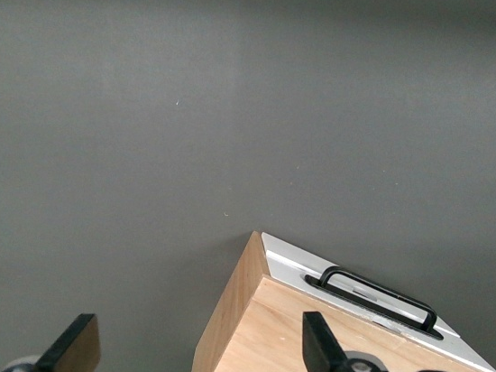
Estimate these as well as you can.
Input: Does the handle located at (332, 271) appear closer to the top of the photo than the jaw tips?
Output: Yes.
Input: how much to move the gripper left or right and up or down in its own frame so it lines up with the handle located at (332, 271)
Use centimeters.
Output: Right by 15.2 cm, down by 5.2 cm.
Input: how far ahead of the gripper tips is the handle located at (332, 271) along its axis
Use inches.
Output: 11.4 in.
